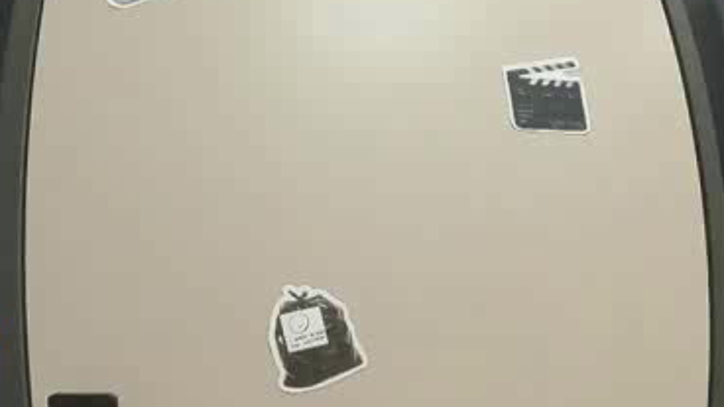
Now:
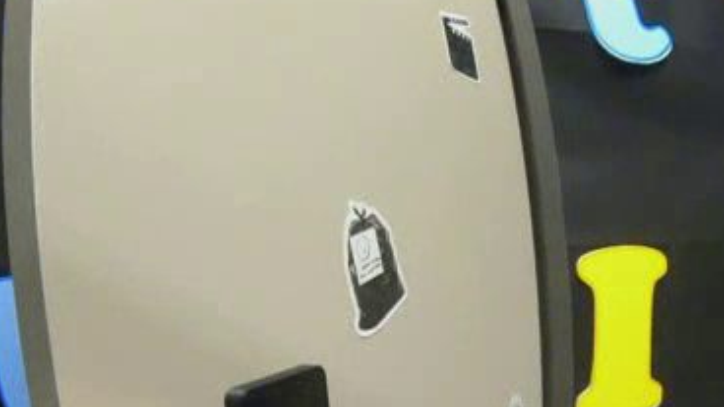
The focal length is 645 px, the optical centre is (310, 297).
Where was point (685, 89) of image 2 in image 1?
hidden
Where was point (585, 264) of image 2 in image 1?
hidden
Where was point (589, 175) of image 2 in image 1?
hidden
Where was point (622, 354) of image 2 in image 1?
out of view
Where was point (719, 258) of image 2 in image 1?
hidden
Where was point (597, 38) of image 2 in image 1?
hidden
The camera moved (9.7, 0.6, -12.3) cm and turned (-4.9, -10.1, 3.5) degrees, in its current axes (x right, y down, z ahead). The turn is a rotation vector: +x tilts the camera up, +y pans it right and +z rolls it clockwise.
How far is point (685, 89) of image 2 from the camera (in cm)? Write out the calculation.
In image 1: hidden, so can't triangulate
Depth ≈ 83.6 cm
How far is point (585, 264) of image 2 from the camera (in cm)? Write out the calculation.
In image 1: hidden, so can't triangulate
Depth ≈ 87.1 cm
